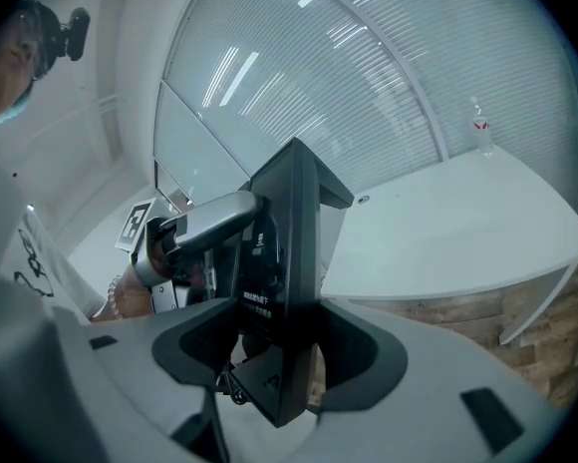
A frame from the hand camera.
Prompt: How far off is the spot at (282,109) from whoever took this picture, in centimetres? Leave out the unit.
Response: 69.6

Prompt: Check which of the spot at (412,222) and the spot at (182,131) is farther from the camera.
Response: spot at (182,131)

Prompt: What distance separates the spot at (231,184) from the camera, in centimetres? Leave out the unit.
Response: 124.8

Prompt: Please give distance of the spot at (182,131) from the spot at (231,184). Measure in centimetres. Leave out the unit.
Response: 69.3

Prompt: is the camera less than 200 cm away from the spot at (224,130)
(Y/N)
Response: Y

Prompt: Checking: how far is the spot at (353,115) from my camera right now, in centimetres? Leave out the unit.
Response: 59.4

Prompt: How far away from the viewer does the spot at (363,286) sit, in centimetres? Leave out the unit.
Response: 40.9

Prompt: Please determine how far apart the spot at (353,115) and the spot at (224,130) are. Measure in centimetres. Leave out the unit.
Response: 85.1

